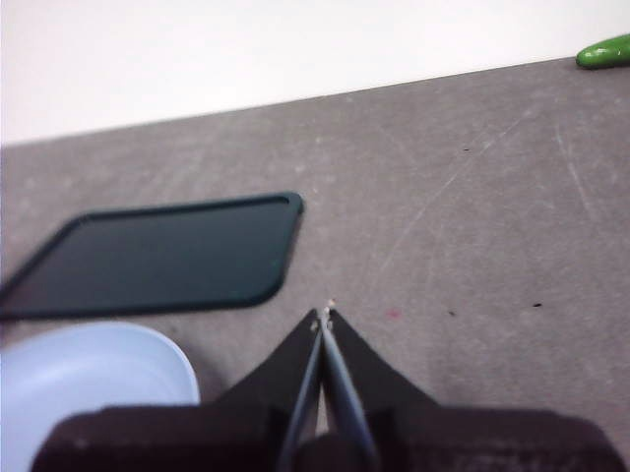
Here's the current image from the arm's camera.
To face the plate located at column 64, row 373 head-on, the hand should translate 178 millimetres to the left and 128 millimetres down.
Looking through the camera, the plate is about 307 millimetres away.
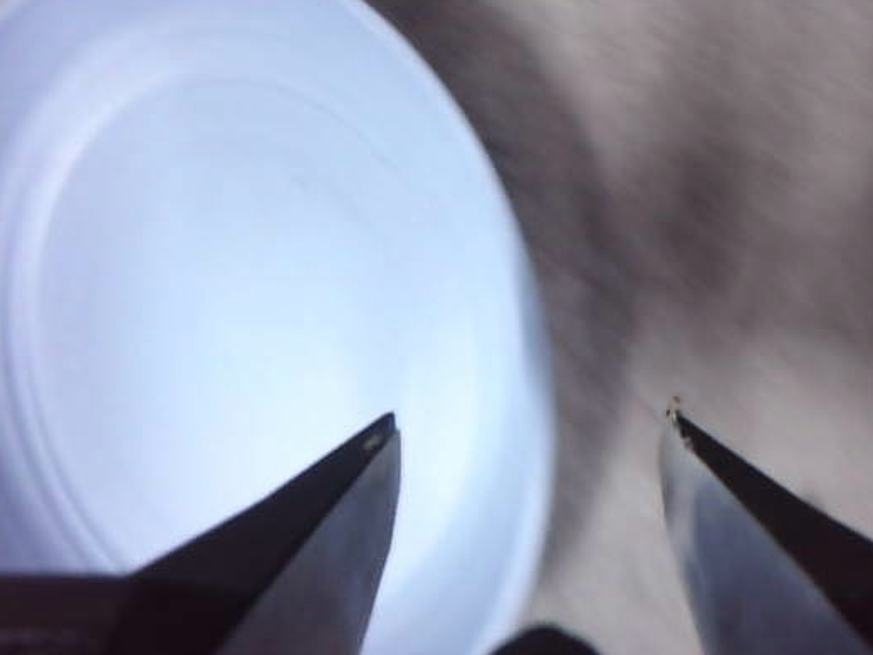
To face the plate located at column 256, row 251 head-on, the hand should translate 73 millimetres to the left and 9 millimetres up.
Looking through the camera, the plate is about 201 millimetres away.
